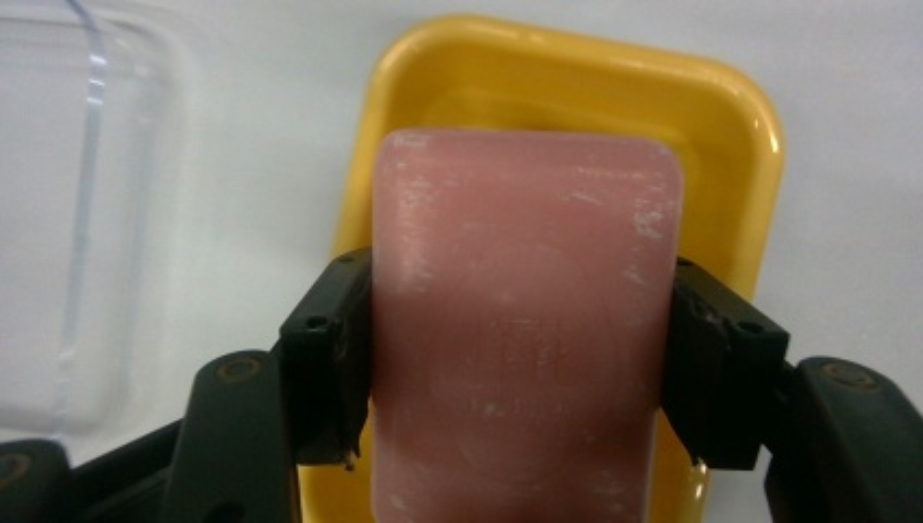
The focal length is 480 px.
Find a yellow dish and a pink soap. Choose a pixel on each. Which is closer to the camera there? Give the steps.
Yellow dish: pixel (475, 70), depth ≈ 11.2 cm
Pink soap: pixel (527, 219), depth ≈ 6.5 cm
Depths: 6.5 < 11.2
Closer to the camera: pink soap
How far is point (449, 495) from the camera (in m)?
0.070
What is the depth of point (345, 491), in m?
0.099
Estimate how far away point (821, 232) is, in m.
0.133
